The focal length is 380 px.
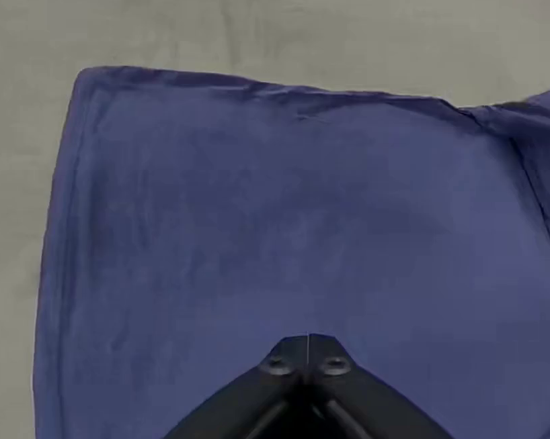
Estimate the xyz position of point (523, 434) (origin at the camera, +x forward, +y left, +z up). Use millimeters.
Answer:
(225, -184, -173)

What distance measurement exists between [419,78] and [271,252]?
0.279 meters

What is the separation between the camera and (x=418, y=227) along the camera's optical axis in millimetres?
296

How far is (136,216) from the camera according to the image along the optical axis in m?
0.249

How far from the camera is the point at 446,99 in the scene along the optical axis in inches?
15.32

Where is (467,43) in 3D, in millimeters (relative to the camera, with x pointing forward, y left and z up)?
(468, -280, 251)

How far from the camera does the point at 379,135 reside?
0.329 meters

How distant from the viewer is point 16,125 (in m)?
0.253

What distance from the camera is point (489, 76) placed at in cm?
44.3

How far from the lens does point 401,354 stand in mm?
249

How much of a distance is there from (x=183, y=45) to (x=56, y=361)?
28.6 centimetres

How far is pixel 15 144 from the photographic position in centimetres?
24.7

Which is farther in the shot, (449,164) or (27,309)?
(449,164)

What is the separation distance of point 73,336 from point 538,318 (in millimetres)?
362

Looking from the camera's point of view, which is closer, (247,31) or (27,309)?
(27,309)

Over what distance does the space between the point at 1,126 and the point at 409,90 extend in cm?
39.3

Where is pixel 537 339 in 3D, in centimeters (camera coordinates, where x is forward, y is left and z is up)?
(26.5, -21.8, -10.9)

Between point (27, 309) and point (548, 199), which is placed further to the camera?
point (548, 199)

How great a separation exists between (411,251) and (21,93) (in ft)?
1.134

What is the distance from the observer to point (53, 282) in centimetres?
21.6

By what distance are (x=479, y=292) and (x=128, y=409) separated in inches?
10.60
